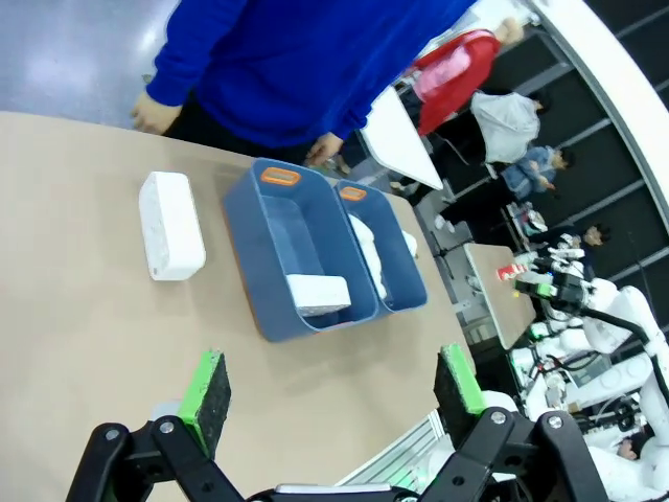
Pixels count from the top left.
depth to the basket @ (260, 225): 52.2 centimetres
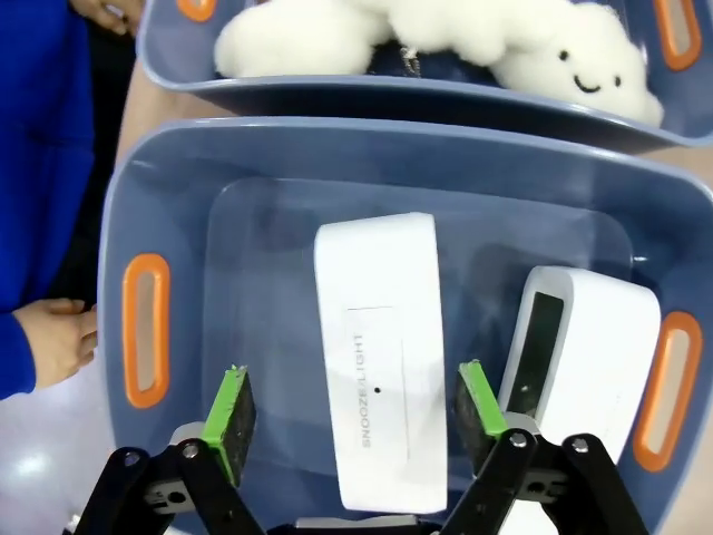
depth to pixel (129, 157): 15.4 centimetres
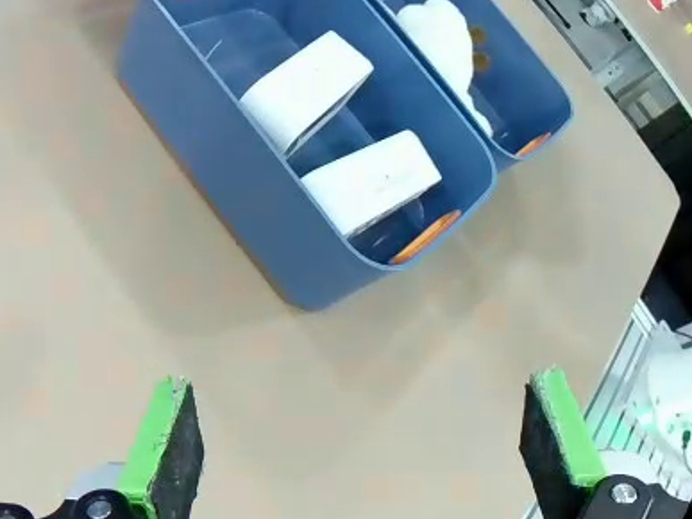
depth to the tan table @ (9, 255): 36.5 centimetres
